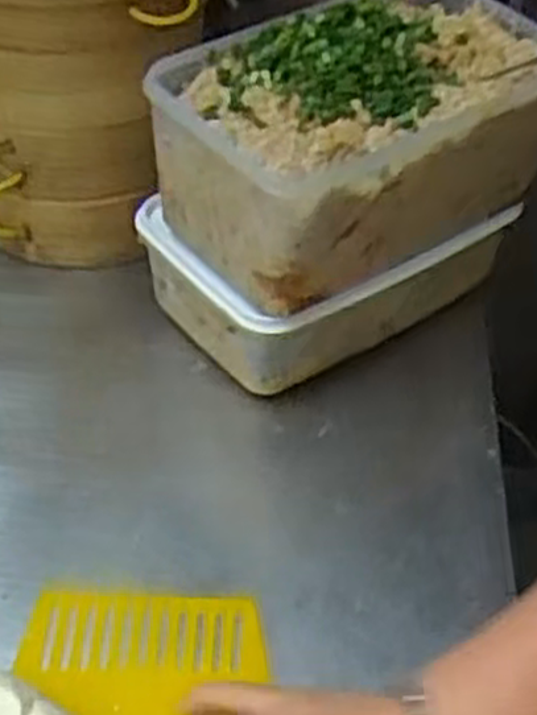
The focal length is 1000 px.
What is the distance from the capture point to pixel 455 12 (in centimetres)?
67.8

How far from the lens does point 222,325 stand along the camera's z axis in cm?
61.7

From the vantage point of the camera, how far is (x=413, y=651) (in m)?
0.524

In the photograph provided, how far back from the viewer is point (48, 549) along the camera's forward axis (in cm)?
55.4

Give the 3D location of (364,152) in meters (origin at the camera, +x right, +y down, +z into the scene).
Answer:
(0.050, -0.105, 0.554)

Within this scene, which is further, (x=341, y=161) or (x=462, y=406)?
(x=462, y=406)

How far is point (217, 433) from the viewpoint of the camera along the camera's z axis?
24.74 inches

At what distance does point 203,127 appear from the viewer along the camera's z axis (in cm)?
56.5

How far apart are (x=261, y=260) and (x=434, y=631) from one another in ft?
0.731

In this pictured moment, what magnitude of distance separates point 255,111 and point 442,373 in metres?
0.212

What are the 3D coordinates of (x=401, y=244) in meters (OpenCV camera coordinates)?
(0.078, -0.064, 0.610)

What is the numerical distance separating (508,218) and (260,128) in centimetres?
20.1

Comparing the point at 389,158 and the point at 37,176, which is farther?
the point at 37,176

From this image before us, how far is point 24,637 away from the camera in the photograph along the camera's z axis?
1.659ft

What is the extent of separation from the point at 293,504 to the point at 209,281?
0.142 m

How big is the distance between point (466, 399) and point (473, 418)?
0.017 metres

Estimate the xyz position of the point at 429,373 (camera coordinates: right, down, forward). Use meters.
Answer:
(0.107, 0.013, 0.673)

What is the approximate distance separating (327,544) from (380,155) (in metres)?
0.217

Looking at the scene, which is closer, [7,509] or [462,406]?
[7,509]

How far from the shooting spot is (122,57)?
2.085ft

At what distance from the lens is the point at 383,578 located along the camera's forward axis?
0.566 metres
